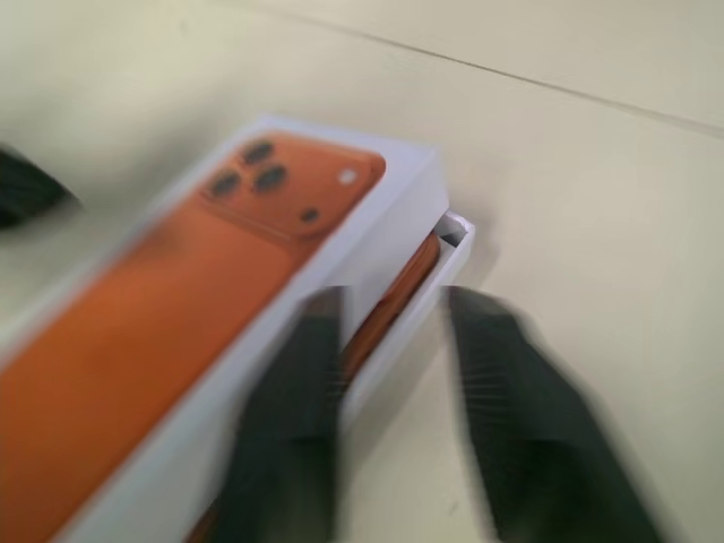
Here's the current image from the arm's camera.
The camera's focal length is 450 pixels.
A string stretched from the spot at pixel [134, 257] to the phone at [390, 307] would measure 8.1cm.
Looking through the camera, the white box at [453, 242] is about 16.3cm away.
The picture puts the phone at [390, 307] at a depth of 13.2cm.
